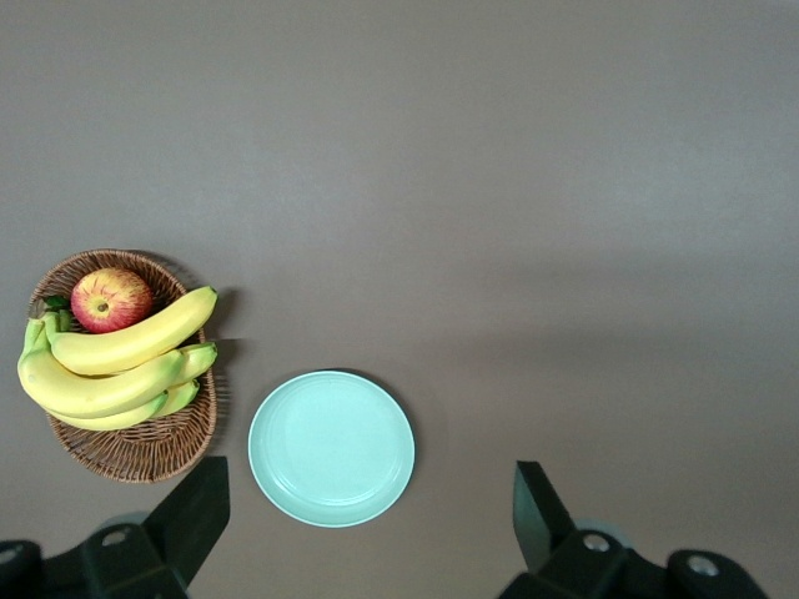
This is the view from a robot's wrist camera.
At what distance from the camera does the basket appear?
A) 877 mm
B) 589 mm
B)
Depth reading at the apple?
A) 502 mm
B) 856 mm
A)
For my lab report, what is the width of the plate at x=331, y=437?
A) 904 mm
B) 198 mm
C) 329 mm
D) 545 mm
B)
